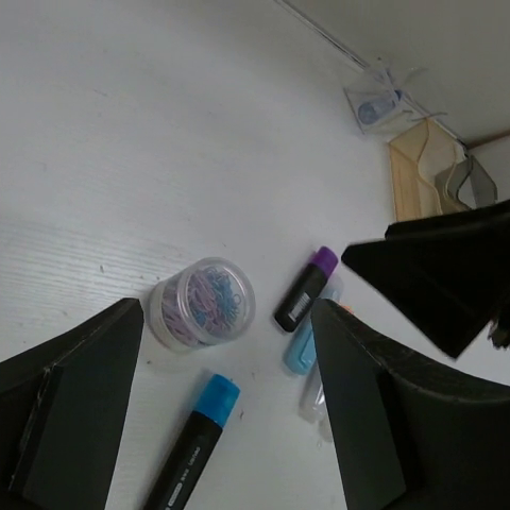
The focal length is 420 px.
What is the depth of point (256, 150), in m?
0.43
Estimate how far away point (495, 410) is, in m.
0.04
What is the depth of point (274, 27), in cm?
52.9
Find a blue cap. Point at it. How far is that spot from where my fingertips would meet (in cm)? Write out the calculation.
Where the fingertips would meet: pixel (225, 306), depth ≈ 14.9 cm
Blue cap: pixel (219, 397), depth ≈ 29.9 cm
Ahead = object depth − fingertip depth = 29.9 − 14.9 = 15.0 cm
Right of the fingertips ≈ -1.0 cm
Down from the fingertips ≈ 8.2 cm
Total distance = √(ahead² + right² + down²) = √(15.0² + (-1.0)² + 8.2²) = 17.1 cm
